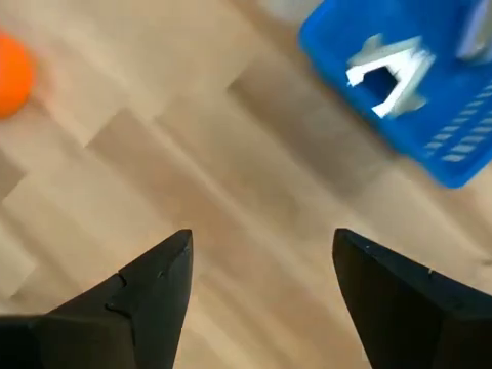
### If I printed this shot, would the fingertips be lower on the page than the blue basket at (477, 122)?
yes

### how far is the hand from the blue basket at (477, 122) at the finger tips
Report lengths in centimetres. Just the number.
15.9

